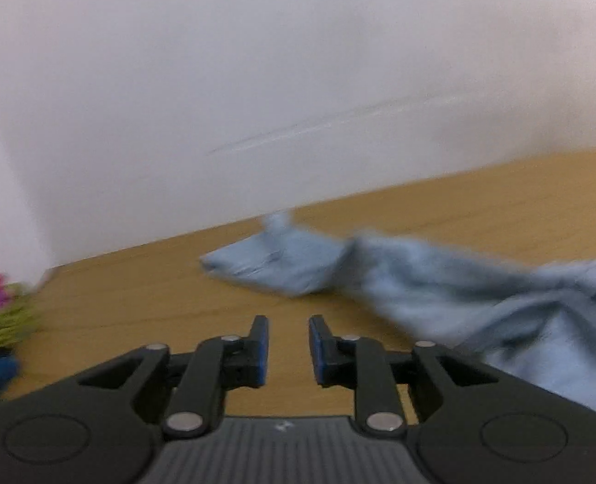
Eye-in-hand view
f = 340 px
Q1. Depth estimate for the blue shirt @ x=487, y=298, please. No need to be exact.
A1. around 0.27 m

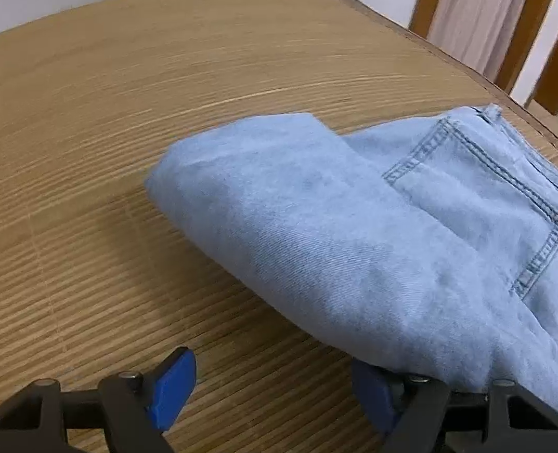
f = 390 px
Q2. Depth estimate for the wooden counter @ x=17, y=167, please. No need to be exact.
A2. around 0.26 m

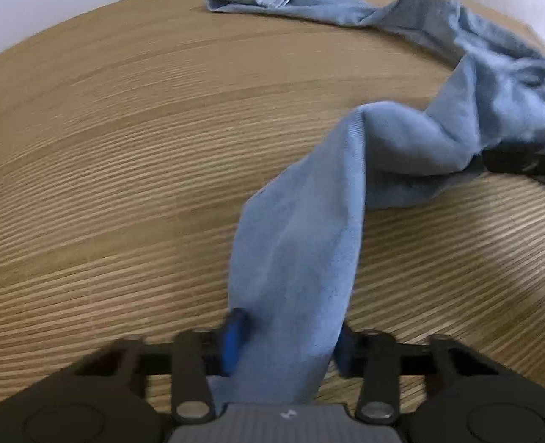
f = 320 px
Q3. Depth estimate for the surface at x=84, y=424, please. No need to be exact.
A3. around 0.05 m

